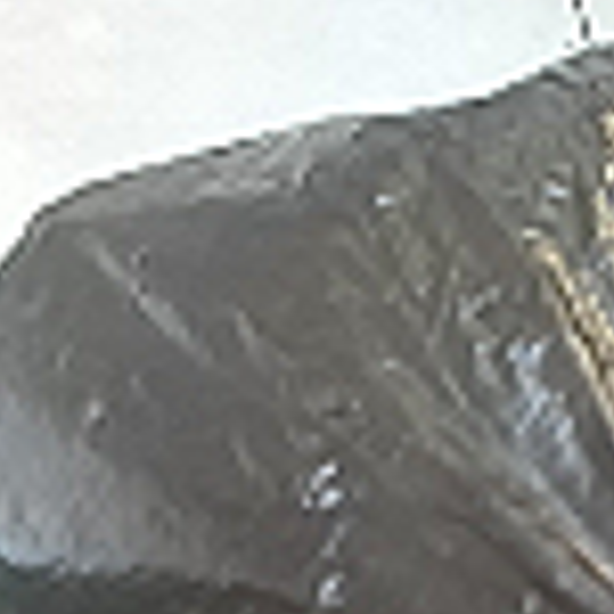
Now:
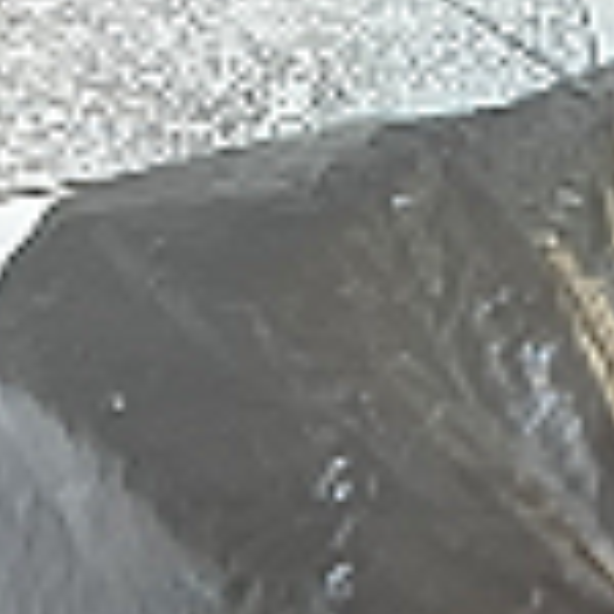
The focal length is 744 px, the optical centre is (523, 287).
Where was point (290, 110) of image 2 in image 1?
[291, 124]
